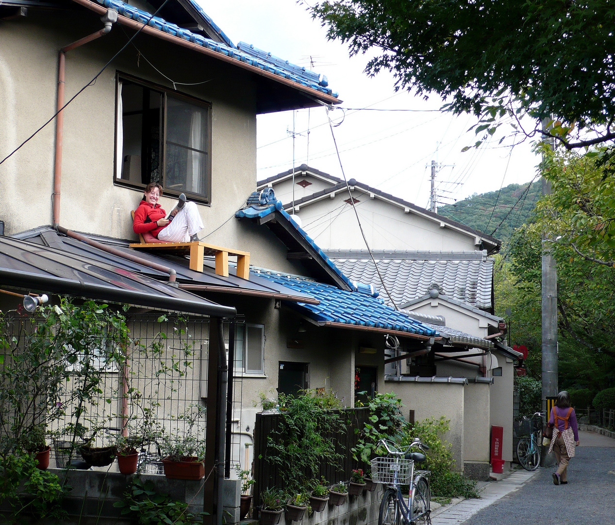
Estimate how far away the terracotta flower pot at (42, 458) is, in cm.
650.0
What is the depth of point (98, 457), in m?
6.629
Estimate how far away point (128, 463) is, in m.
6.500
